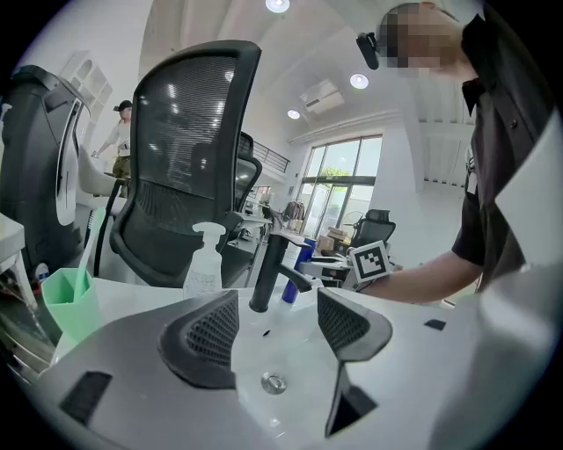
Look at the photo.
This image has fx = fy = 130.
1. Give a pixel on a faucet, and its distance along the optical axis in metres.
x=268, y=272, 0.25 metres
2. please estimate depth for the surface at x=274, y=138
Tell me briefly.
It's about 5.66 metres away.
